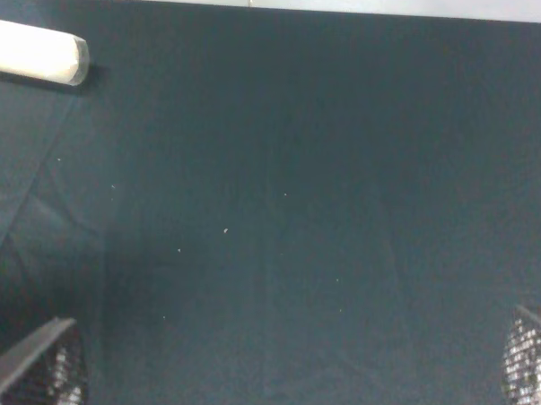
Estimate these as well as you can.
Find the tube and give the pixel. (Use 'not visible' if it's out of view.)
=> [33, 59]
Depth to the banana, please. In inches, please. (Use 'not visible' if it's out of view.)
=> not visible
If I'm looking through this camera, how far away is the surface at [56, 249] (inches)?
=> 17.1 in
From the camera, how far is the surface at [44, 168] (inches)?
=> 19.1 in
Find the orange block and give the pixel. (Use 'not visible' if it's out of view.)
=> not visible
